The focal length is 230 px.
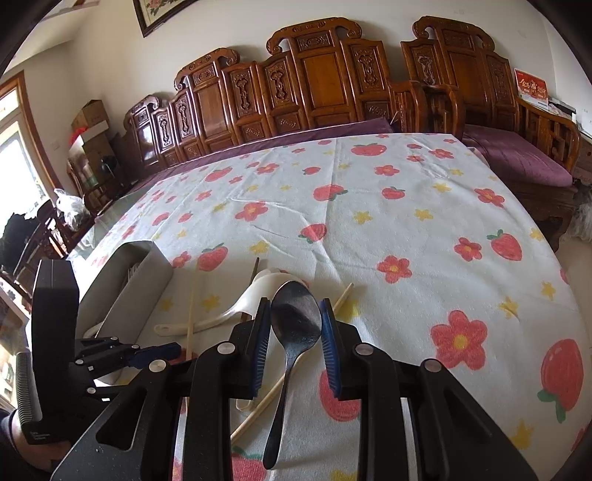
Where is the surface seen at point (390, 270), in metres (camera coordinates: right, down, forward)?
(0.095, 0.021, 0.212)

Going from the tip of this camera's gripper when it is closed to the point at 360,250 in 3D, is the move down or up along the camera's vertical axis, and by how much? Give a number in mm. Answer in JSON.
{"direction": "up", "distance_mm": 36}

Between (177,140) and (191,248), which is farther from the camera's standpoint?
(177,140)

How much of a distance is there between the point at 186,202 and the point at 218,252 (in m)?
0.256

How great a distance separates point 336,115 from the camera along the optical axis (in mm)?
1024

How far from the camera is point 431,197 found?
0.902ft

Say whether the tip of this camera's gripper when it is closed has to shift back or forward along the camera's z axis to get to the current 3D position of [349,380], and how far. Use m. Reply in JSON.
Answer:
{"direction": "back", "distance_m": 0.063}

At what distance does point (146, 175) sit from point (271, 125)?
3.948 feet

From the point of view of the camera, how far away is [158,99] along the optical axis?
118.3 centimetres

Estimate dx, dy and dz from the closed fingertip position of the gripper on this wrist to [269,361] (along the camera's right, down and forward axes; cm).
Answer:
(-2.2, 5.8, 4.6)

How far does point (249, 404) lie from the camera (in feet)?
0.483

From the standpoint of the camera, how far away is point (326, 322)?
0.328 feet

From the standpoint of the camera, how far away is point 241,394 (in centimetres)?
6.4

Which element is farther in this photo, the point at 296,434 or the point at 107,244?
the point at 107,244

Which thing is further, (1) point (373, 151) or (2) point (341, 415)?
(1) point (373, 151)

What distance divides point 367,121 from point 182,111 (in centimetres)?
119.1

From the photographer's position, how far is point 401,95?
64.4 cm

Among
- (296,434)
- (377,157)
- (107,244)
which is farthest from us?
(107,244)

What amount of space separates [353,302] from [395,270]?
54 mm

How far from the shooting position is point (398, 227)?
0.251 meters

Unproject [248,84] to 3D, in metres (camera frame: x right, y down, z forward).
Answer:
(-0.263, -0.944, 1.037)

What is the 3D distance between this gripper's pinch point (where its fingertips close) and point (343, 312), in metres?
0.079

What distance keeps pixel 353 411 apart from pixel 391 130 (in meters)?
0.986

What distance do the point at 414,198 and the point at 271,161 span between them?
35.4 cm

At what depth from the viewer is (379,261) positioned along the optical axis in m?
0.224

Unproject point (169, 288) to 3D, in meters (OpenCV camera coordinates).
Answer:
(-0.172, 0.053, 0.277)

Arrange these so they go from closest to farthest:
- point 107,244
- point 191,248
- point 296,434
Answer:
point 296,434
point 191,248
point 107,244
